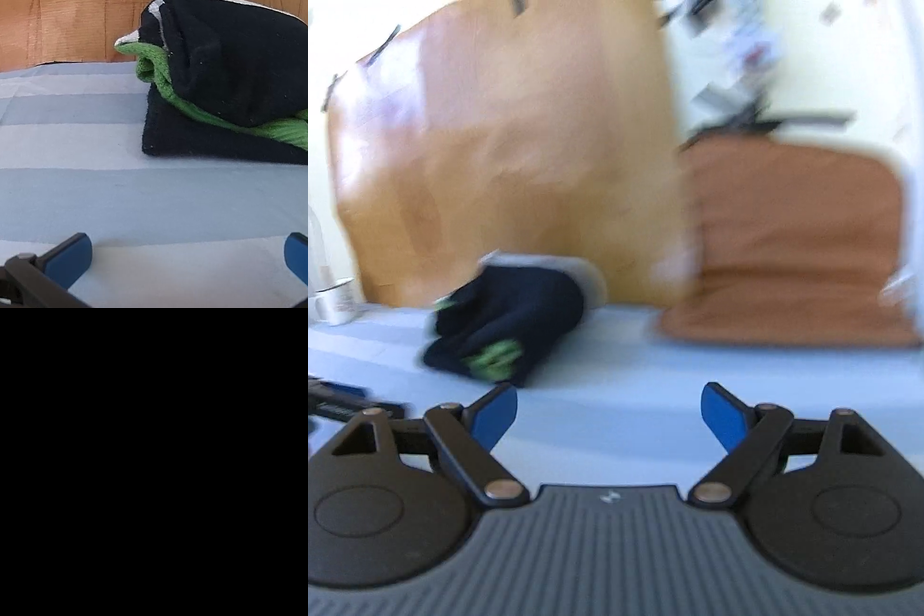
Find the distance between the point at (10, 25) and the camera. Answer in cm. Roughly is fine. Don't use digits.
thirty-six centimetres
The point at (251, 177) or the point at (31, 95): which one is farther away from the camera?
the point at (31, 95)
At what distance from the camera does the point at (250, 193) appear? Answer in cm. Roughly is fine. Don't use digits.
nineteen centimetres
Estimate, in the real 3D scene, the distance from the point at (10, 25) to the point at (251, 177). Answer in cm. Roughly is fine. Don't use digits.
thirty-seven centimetres
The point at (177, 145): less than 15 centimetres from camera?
no
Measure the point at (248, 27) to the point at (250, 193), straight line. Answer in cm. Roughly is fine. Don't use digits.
twelve centimetres
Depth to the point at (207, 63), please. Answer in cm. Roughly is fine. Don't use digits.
nineteen centimetres
